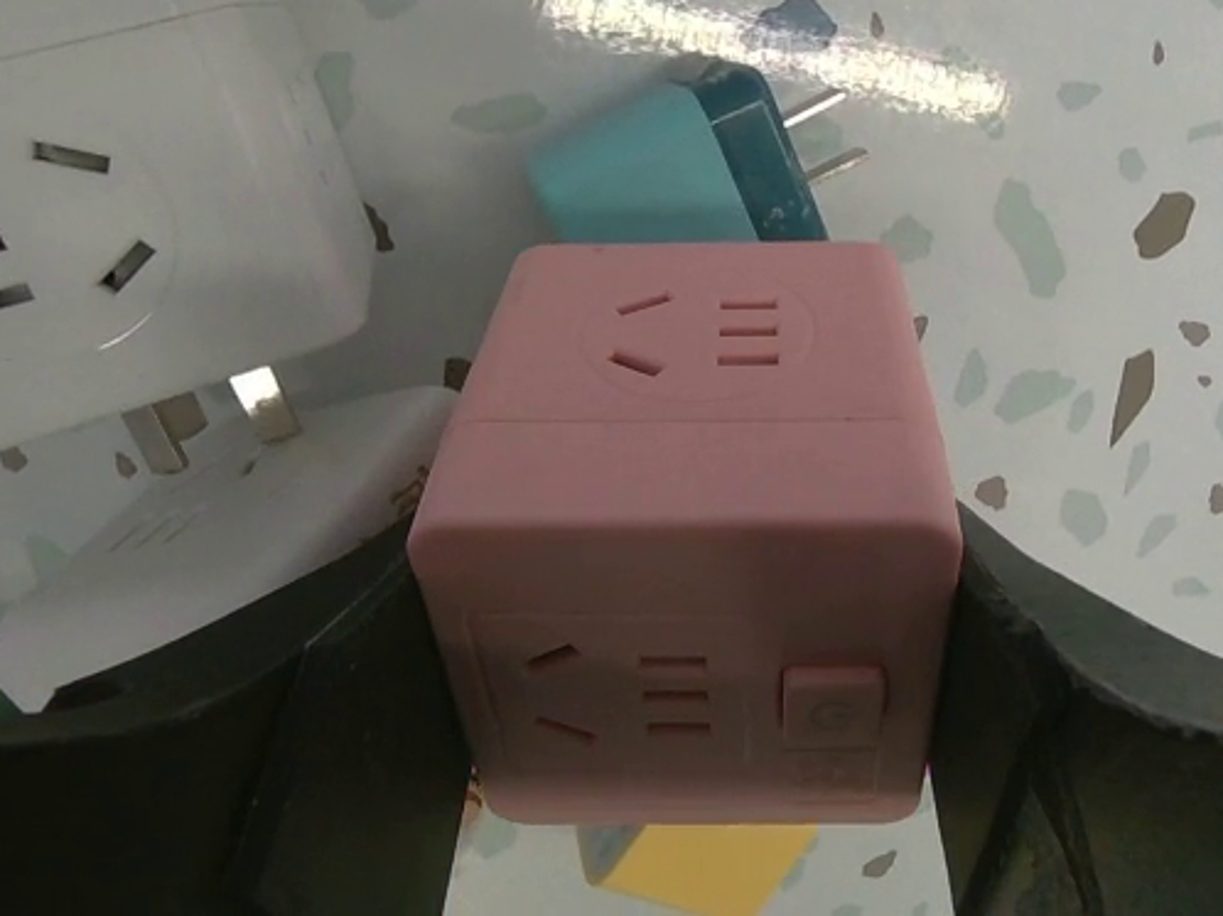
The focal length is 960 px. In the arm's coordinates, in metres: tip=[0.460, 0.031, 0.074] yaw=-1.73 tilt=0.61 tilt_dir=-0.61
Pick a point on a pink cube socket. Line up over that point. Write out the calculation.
Pink cube socket: at (691, 526)
Spot straight below the gripper: (701, 492)
Offset right in the picture ≈ -0.013 m
Offset up in the picture ≈ 0.019 m (measured parallel to the ground, though from here the point appears below the landing spot)
Picture right, in the arm's axes = (cos(yaw), sin(yaw)) = (cos(-1.73), sin(-1.73)) = (-0.159, -0.987)
Picture up, in the arm's axes = (-sin(yaw), cos(yaw)) = (0.987, -0.159)
Move = offset right * picture right + offset up * picture up = -0.013 * (-0.159, -0.987) + 0.019 * (0.987, -0.159) = (0.021, 0.010) m
New position = tip + move = (0.460, 0.031) + (0.021, 0.010) = (0.481, 0.041) m
Length of the move = sqrt(0.021^2 + 0.010^2) = 0.023 m
Lined up already (within 0.02 m)? 0.023 >= 0.02, so no
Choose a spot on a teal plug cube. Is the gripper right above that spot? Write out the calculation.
Teal plug cube: at (676, 168)
Spot straight below the gripper: (701, 492)
Offset right in the picture ≈ 0.004 m
Offset up in the picture ≈ 0.045 m
Picture right, in the arm's axes = (cos(yaw), sin(yaw)) = (cos(-1.73), sin(-1.73)) = (-0.159, -0.987)
Picture up, in the arm's axes = (-sin(yaw), cos(yaw)) = (0.987, -0.159)
Move = offset right * picture right + offset up * picture up = 0.004 * (-0.159, -0.987) + 0.045 * (0.987, -0.159) = (0.044, -0.011) m
New position = tip + move = (0.460, 0.031) + (0.044, -0.011) = (0.504, 0.020) m
Length of the move = sqrt(0.044^2 + (-0.011)^2) = 0.045 m
Lined up (within 0.02 m)? 0.045 >= 0.02, so no
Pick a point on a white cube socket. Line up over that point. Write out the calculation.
White cube socket: at (126, 202)
Spot straight below the gripper: (701, 492)
Offset right in the picture ≈ -0.071 m
Offset up in the picture ≈ 0.048 m
Picture right, in the arm's axes = (cos(yaw), sin(yaw)) = (cos(-1.73), sin(-1.73)) = (-0.159, -0.987)
Picture up, in the arm's axes = (-sin(yaw), cos(yaw)) = (0.987, -0.159)
Move = offset right * picture right + offset up * picture up = -0.071 * (-0.159, -0.987) + 0.048 * (0.987, -0.159) = (0.059, 0.062) m
New position = tip + move = (0.460, 0.031) + (0.059, 0.062) = (0.519, 0.093) m
Length of the move = sqrt(0.059^2 + 0.062^2) = 0.086 m
Lined up already (within 0.02 m)? 0.086 >= 0.02, so no
